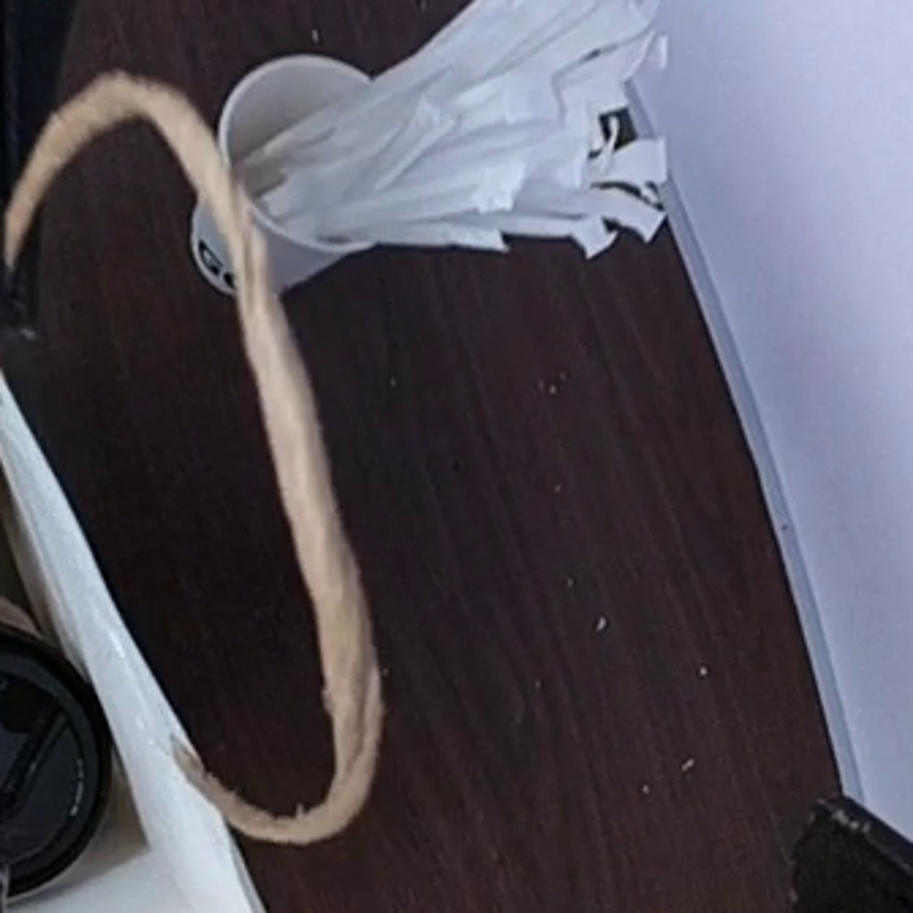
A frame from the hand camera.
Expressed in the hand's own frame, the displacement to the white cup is 46 millimetres left, 49 millimetres up and 334 millimetres forward.
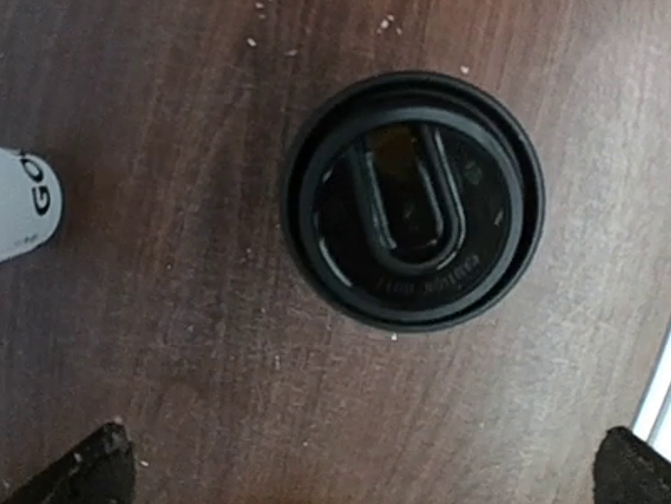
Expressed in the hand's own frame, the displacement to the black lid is 15 millimetres right, 9 millimetres up and 90 millimetres forward.
